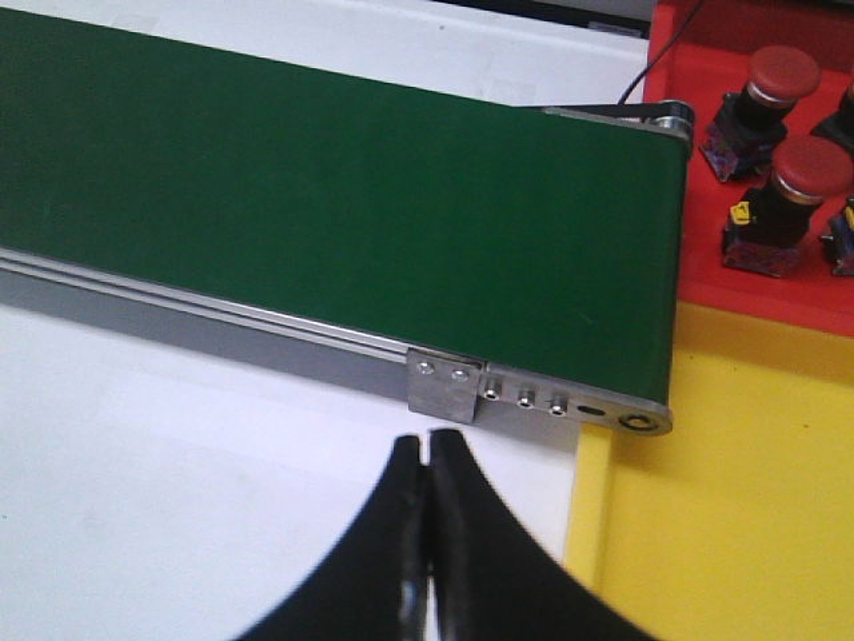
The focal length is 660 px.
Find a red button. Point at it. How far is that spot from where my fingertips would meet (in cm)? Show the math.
Where the fingertips would meet: pixel (439, 485), depth ≈ 11.7 cm
Red button: pixel (783, 72), depth ≈ 35.7 cm
Forward = object depth - fingertip depth = 35.7 - 11.7 = 24.0 cm
Right of the fingertips ≈ 19.1 cm
Down from the fingertips ≈ -15.7 cm
Distance = √(forward² + right² + down²) = √(24.0² + 19.1² + (-15.7)²) = 34.5 cm
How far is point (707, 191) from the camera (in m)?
0.41
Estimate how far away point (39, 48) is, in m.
0.37
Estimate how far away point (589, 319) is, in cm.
28.9
